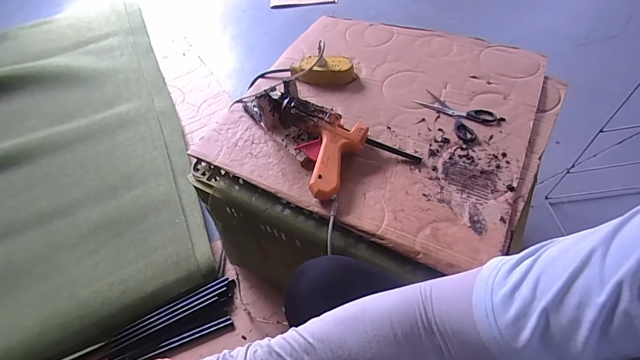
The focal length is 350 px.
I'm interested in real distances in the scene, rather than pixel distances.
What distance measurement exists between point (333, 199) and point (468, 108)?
0.331 metres

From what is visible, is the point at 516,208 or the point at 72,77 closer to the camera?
the point at 516,208

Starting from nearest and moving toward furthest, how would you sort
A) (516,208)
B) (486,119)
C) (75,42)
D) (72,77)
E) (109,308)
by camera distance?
1. (516,208)
2. (486,119)
3. (109,308)
4. (72,77)
5. (75,42)

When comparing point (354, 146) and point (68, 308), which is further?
point (68, 308)

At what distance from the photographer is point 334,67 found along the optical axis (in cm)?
73.0

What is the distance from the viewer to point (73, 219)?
2.982ft

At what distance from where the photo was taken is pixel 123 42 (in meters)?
1.425

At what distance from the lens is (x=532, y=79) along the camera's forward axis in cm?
69.4

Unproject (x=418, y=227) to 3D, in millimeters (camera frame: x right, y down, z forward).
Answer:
(150, 73, 524)

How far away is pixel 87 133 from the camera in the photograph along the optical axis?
3.669 feet

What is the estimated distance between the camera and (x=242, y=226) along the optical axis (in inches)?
27.76

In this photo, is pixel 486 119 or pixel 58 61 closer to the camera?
pixel 486 119

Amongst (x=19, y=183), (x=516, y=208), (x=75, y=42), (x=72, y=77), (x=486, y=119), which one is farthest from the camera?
(x=75, y=42)

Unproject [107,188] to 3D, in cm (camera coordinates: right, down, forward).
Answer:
(-59.9, 2.3, 97.3)

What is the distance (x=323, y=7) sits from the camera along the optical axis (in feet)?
4.861

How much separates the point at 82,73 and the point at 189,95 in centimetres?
41.8

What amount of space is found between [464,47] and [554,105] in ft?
0.754

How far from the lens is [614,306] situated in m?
0.202

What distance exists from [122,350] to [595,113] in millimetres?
1767

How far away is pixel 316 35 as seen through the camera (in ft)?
2.786

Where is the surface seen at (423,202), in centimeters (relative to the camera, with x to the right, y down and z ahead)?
(16.4, 3.6, 54.8)

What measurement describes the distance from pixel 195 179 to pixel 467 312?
1.713ft

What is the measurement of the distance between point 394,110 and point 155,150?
74.4cm
